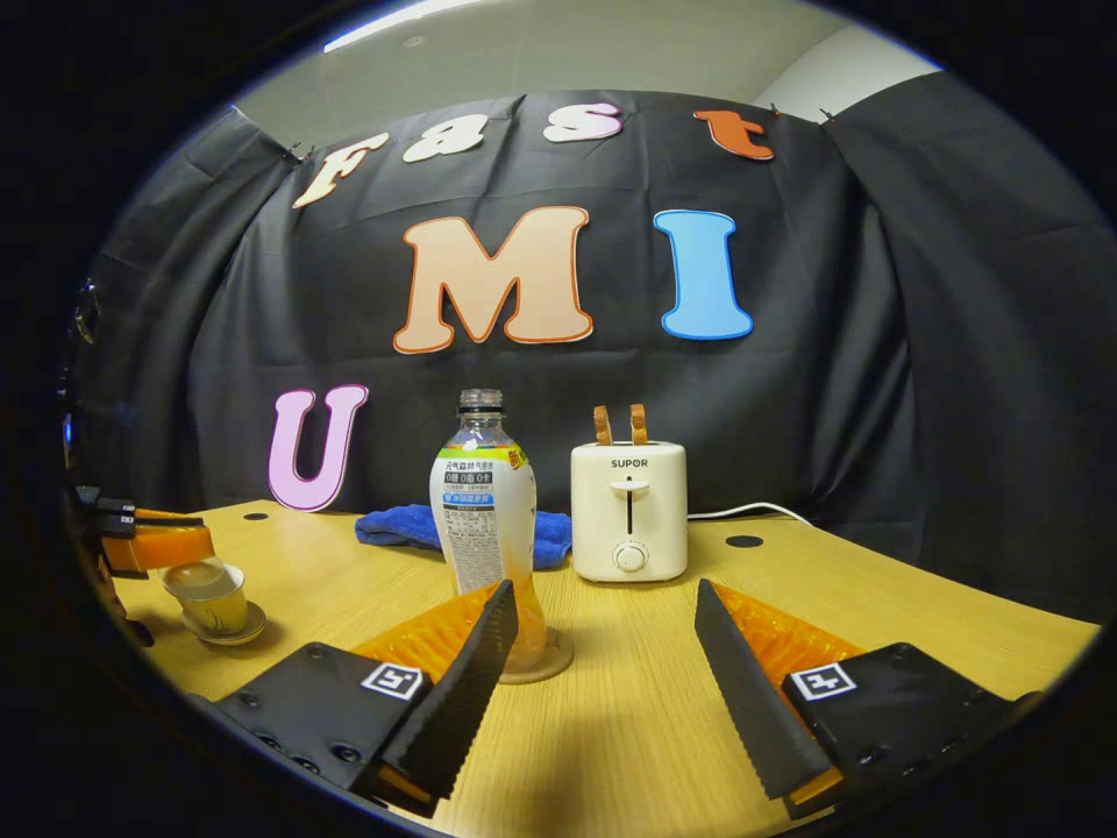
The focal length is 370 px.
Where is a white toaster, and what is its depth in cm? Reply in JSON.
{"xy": [627, 475], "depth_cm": 39.3}
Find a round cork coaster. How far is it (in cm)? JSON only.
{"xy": [554, 659], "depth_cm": 23.6}
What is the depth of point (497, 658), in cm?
10.4
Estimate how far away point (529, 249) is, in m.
0.654
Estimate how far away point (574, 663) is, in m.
0.238
